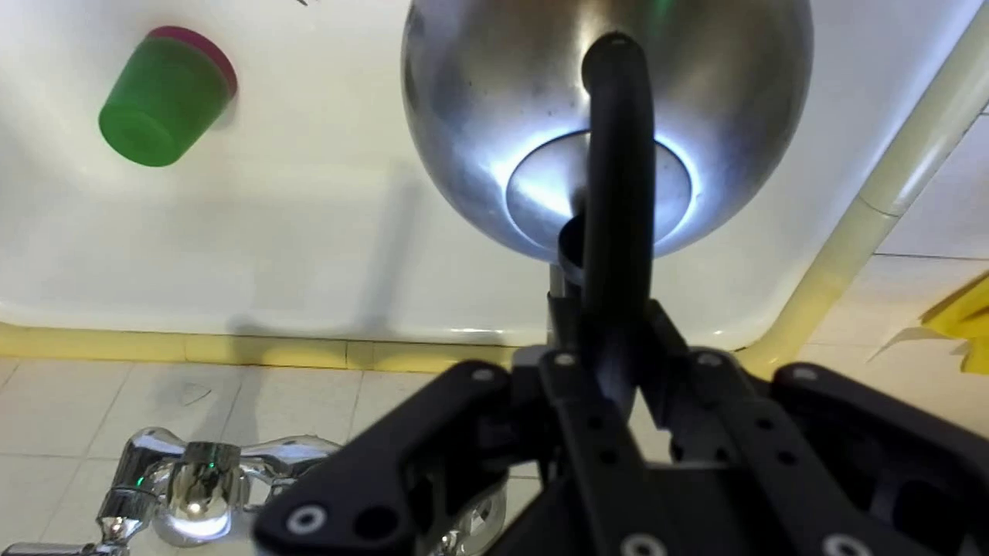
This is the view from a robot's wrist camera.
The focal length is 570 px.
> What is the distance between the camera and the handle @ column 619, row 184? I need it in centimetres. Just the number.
14.6
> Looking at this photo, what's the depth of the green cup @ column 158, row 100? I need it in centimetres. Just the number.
42.3
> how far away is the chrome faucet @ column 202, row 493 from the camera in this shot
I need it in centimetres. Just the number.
35.0
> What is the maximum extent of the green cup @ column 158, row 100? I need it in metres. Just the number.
0.116
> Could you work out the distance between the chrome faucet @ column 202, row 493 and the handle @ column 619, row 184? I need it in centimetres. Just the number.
33.5
